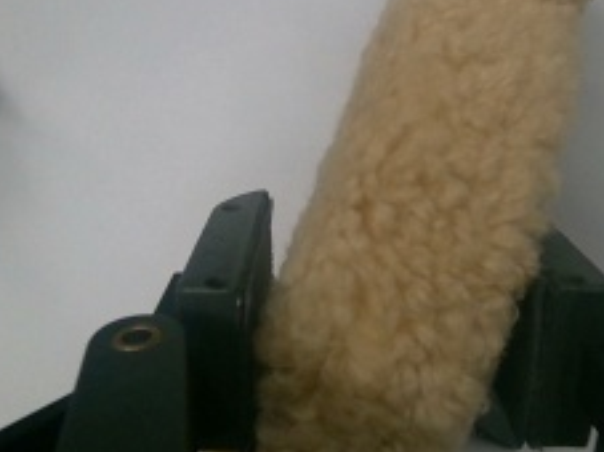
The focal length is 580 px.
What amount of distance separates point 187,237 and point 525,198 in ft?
0.527

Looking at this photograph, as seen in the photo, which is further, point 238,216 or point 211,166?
point 211,166

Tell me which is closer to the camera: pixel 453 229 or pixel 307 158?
pixel 453 229

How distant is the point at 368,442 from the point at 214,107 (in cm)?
18.0

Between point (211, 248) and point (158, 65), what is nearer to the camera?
point (211, 248)

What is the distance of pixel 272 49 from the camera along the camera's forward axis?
0.234 m

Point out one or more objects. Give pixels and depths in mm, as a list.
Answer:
- fleece (424, 216): 80 mm

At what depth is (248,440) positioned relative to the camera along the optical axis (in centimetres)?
7.9

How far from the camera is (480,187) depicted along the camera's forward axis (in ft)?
0.263

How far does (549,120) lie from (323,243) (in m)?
0.037

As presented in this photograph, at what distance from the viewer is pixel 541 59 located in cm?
8.3

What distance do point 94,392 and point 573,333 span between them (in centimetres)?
5.8

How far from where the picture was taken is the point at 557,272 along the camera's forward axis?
7.6cm

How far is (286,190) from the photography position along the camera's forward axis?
0.703 feet

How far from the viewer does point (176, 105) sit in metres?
0.241

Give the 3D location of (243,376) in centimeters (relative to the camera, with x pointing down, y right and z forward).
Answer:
(1.9, -0.7, 7.6)

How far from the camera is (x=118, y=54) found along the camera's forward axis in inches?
10.22

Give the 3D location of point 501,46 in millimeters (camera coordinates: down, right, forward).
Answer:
(-27, 30, 84)
